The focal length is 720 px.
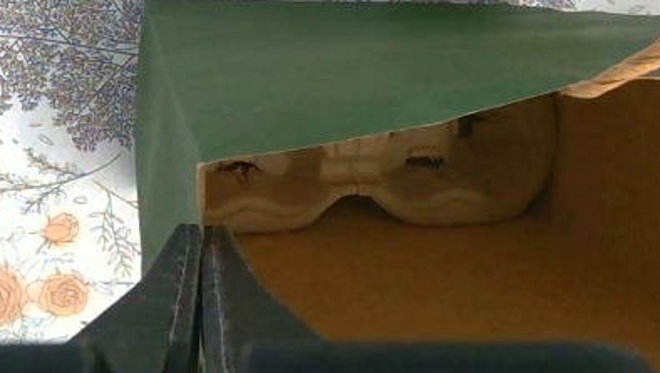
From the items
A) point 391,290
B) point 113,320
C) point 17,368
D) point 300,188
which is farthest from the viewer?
point 300,188

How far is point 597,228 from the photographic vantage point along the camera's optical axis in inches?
14.24

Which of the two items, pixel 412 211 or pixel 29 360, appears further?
pixel 412 211

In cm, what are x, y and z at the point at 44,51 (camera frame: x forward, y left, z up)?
(36.4, 15.3, 7.2)

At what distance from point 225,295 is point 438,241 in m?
0.278

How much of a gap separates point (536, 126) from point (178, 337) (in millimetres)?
332

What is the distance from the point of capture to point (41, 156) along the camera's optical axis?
378mm

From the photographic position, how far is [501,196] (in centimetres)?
39.0

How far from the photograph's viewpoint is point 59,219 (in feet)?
1.279

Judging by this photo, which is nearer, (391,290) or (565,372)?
(565,372)

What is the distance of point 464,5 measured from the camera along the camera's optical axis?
389 mm

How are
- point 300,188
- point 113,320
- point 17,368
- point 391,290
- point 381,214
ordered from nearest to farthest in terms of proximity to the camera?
point 17,368, point 113,320, point 391,290, point 300,188, point 381,214

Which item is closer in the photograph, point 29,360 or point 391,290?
point 29,360

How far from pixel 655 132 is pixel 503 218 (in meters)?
0.095

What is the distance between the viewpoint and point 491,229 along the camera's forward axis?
389mm

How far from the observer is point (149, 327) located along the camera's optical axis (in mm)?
88

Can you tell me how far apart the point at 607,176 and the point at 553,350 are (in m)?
0.339

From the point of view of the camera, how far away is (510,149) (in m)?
0.392

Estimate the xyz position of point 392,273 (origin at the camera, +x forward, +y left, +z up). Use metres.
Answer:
(0.329, -0.026, -0.038)

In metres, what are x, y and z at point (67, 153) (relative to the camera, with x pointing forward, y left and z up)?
(0.381, 0.145, 0.018)

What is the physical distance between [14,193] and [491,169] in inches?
10.13

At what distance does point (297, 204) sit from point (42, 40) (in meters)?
0.161

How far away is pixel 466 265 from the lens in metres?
0.344
